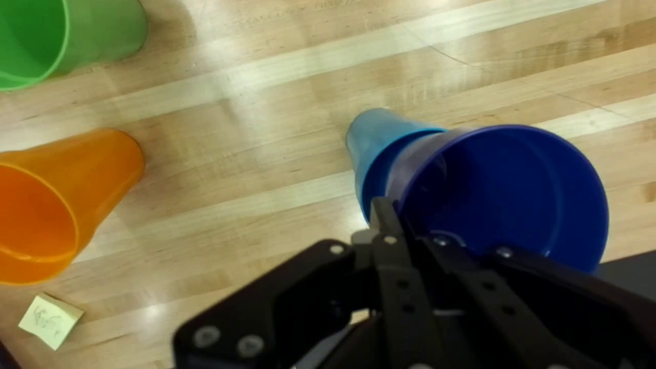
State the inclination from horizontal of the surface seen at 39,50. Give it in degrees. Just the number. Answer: 81
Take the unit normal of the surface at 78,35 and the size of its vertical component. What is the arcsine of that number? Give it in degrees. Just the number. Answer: 3
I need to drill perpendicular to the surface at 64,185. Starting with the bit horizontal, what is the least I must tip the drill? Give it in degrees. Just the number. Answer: 6
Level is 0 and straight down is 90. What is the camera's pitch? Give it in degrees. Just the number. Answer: 69
